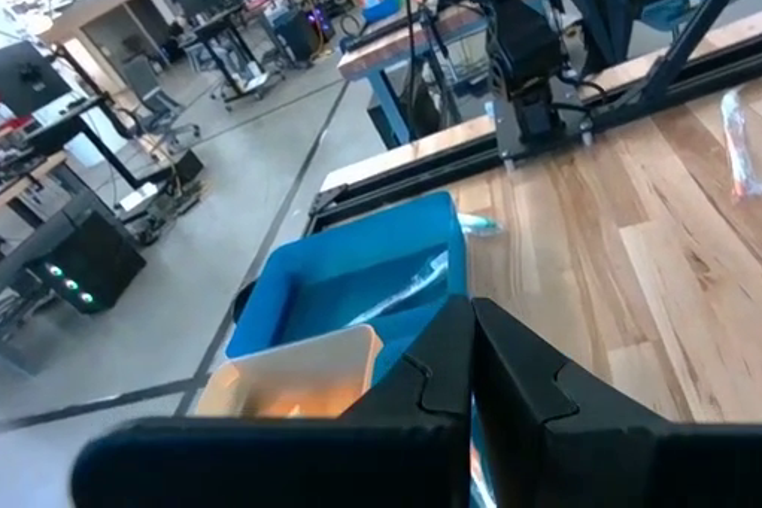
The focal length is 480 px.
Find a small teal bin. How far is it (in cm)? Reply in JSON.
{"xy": [333, 271], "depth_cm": 64.3}
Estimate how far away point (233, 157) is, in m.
4.45
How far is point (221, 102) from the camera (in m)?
5.80
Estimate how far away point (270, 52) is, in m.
5.74
